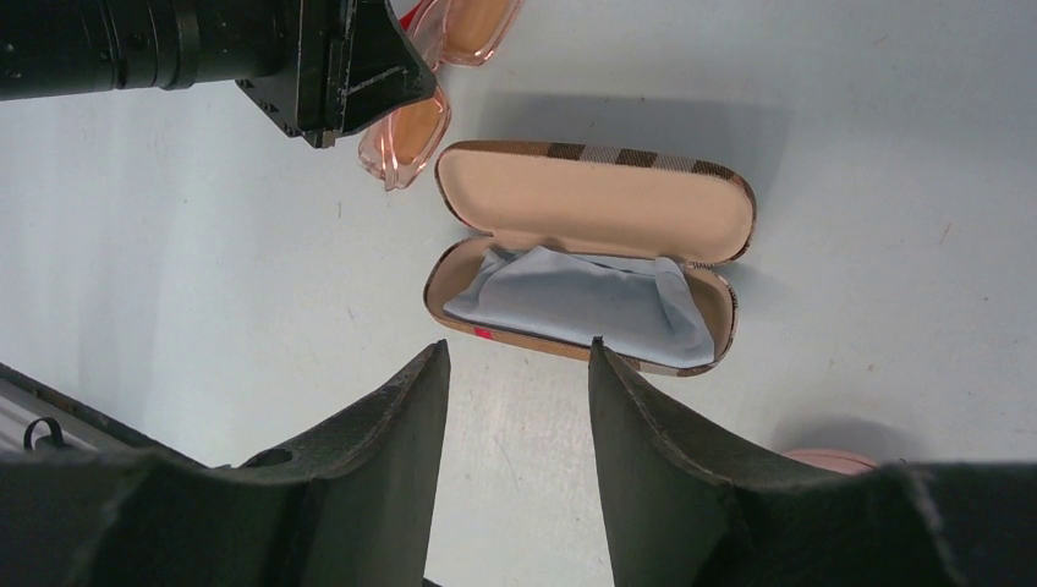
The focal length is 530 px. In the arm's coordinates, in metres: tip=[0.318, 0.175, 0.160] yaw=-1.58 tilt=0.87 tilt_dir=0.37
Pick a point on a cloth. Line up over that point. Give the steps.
Cloth: at (570, 299)
Spot straight below the gripper: (620, 302)
Gap right in the picture: about -0.025 m
Gap up in the picture: about 0.002 m
Picture right, in the arm's axes = (cos(yaw), sin(yaw)) = (cos(-1.58), sin(-1.58)) = (-0.009, -1.000)
Picture up, in the arm's axes = (-sin(yaw), cos(yaw)) = (1.000, -0.009)
Move = gap right * picture right + gap up * picture up = -0.025 * (-0.009, -1.000) + 0.002 * (1.000, -0.009) = (0.002, 0.025) m
Goal = tip + move = (0.318, 0.175) + (0.002, 0.025) = (0.320, 0.200) m
Length of the move = sqrt(0.002^2 + 0.025^2) = 0.025 m
Lined up before moving (within 0.02 m)? 0.025 >= 0.02, so no
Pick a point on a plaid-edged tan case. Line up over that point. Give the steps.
Plaid-edged tan case: at (577, 198)
Spot straight below the gripper: (620, 302)
Gap right in the picture: about -0.020 m
Gap up in the picture: about 0.052 m
Picture right, in the arm's axes = (cos(yaw), sin(yaw)) = (cos(-1.58), sin(-1.58)) = (-0.009, -1.000)
Picture up, in the arm's axes = (-sin(yaw), cos(yaw)) = (1.000, -0.009)
Move = gap right * picture right + gap up * picture up = -0.020 * (-0.009, -1.000) + 0.052 * (1.000, -0.009) = (0.052, 0.020) m
Goal = tip + move = (0.318, 0.175) + (0.052, 0.020) = (0.370, 0.195) m
Length of the move = sqrt(0.052^2 + 0.020^2) = 0.056 m
Lined up before moving (within 0.02 m)? 0.056 >= 0.02, so no
